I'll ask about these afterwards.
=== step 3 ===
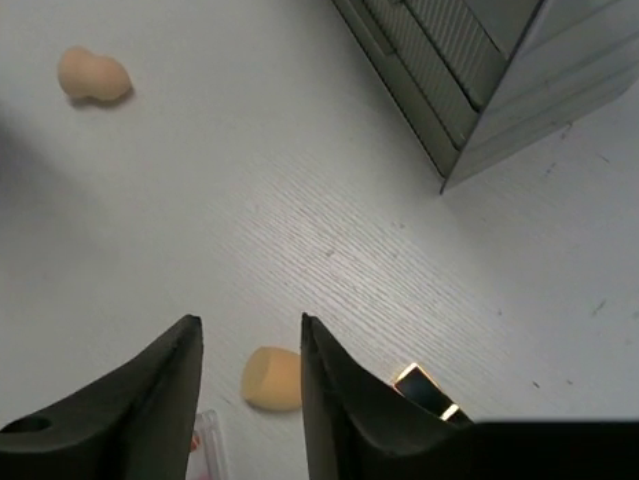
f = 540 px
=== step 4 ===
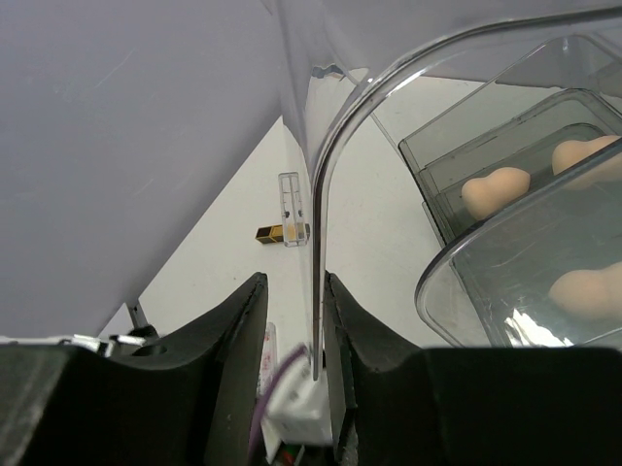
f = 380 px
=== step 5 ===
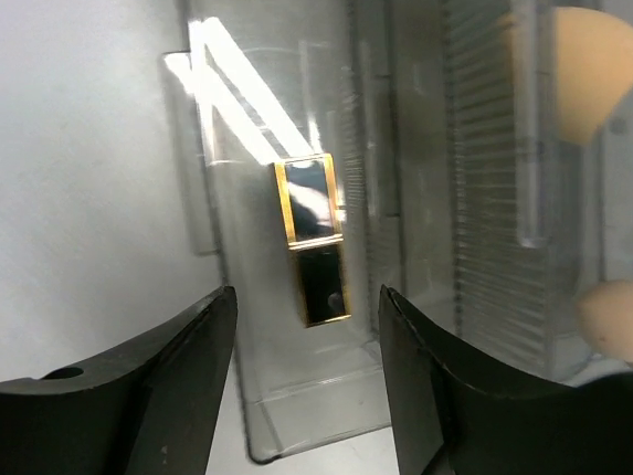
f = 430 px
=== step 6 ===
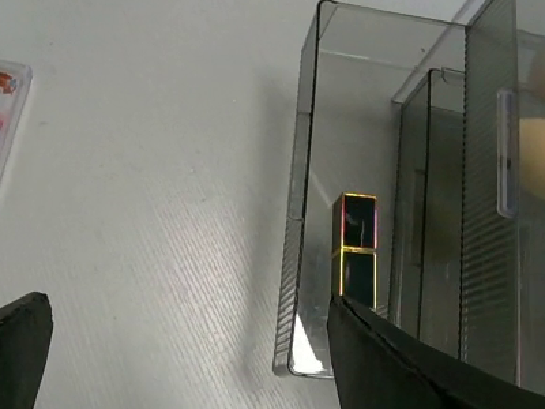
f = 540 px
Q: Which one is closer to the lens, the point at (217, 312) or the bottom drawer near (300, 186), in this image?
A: It's the bottom drawer near (300, 186).
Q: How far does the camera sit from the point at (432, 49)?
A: Roughly 0.396 m from the viewpoint.
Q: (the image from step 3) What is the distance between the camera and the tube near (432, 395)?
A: Approximately 0.347 m.
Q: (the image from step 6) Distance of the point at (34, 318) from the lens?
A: The point at (34, 318) sits about 0.129 m away.
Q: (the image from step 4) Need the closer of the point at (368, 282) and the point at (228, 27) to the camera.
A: Looks like the point at (368, 282).
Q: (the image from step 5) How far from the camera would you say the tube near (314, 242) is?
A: Roughly 0.187 m.
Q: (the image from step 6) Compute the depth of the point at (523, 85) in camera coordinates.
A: Maybe 0.308 m.
